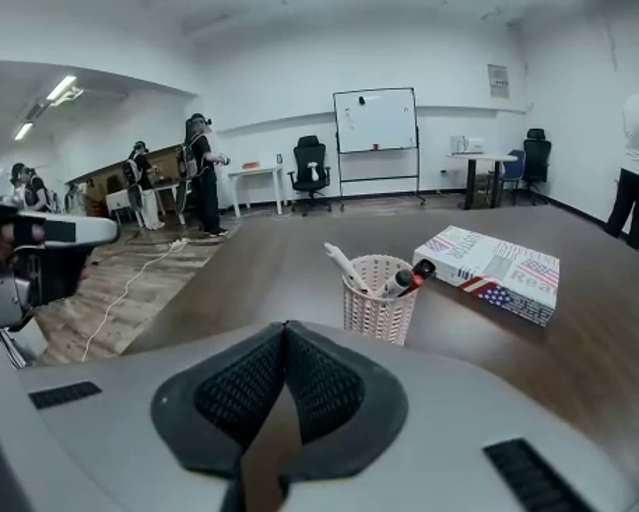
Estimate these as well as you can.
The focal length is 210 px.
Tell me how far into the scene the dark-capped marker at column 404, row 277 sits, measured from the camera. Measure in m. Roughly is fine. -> 0.2 m.
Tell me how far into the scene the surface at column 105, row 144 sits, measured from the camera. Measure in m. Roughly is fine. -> 2.6 m.
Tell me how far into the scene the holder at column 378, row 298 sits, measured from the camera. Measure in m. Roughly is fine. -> 0.2 m.
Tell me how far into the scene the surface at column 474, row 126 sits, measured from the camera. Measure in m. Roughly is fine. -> 2.6 m.
